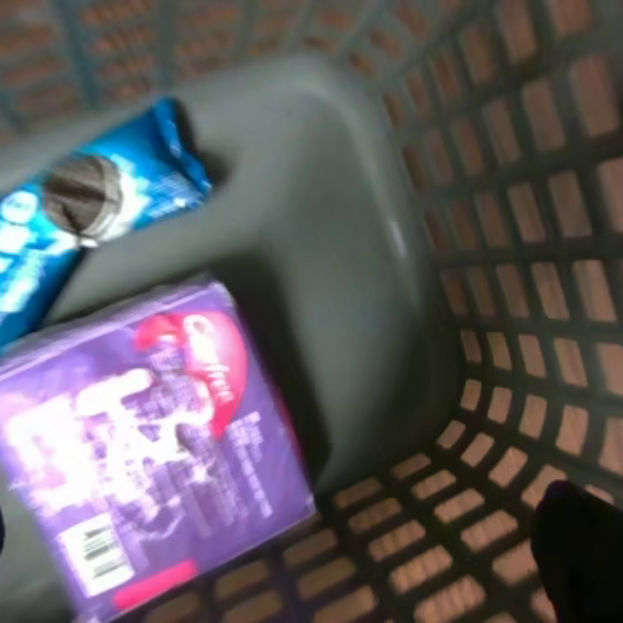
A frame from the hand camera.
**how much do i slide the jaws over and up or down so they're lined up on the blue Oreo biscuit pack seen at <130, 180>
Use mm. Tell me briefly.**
Go 62 mm to the left and 12 mm up.

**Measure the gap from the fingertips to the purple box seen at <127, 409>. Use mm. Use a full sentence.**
The fingertips are 156 mm from the purple box seen at <127, 409>.

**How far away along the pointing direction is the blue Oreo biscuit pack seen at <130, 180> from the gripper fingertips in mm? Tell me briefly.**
193 mm or so.

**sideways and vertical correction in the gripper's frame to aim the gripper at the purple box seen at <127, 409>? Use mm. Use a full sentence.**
It's 58 mm to the left and 70 mm down in the gripper's frame.

